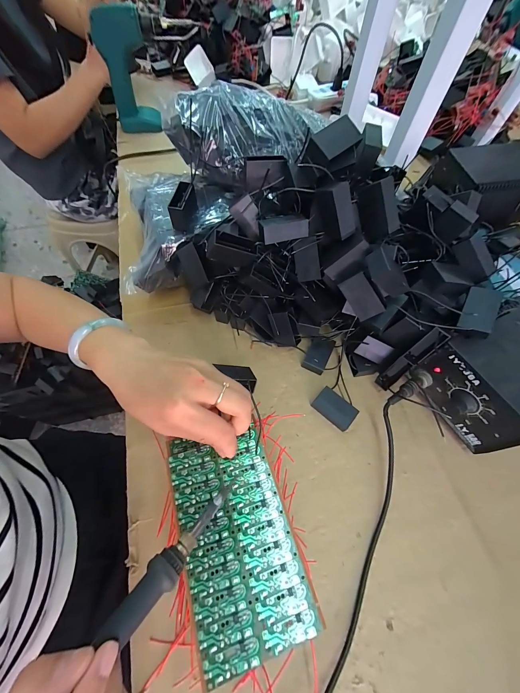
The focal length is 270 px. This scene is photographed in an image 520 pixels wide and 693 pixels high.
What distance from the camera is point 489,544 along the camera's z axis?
27.3 centimetres

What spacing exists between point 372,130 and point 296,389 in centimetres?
29.8

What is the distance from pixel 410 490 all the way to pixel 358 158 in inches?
14.15

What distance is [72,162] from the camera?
0.774 metres

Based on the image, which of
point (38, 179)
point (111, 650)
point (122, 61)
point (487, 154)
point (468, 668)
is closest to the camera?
point (111, 650)

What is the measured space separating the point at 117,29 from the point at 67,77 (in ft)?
0.978

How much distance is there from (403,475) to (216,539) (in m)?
0.213

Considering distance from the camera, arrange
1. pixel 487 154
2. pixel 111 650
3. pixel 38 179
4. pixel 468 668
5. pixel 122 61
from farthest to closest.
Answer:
pixel 38 179 > pixel 122 61 > pixel 487 154 > pixel 468 668 > pixel 111 650

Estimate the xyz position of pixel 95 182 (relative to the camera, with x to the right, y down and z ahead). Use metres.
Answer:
(-0.500, -0.500, 0.818)

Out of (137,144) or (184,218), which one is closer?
(184,218)

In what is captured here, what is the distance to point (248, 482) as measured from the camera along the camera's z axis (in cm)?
25.2

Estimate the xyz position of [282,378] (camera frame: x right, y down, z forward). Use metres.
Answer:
(0.029, 0.042, 0.349)

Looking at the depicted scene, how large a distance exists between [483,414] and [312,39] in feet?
3.053

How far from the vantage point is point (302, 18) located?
680 mm

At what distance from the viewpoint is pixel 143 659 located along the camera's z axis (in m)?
0.226

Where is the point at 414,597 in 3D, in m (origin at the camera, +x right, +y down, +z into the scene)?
(0.146, 0.238, 0.255)

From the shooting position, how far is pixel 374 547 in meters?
0.272

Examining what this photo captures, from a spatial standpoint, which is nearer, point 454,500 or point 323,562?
point 323,562

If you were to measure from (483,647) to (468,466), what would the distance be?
0.154 metres

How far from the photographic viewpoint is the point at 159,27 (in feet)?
1.613

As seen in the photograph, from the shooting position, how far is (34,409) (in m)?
0.816

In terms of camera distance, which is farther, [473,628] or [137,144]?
[137,144]

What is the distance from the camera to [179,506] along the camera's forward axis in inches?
9.42
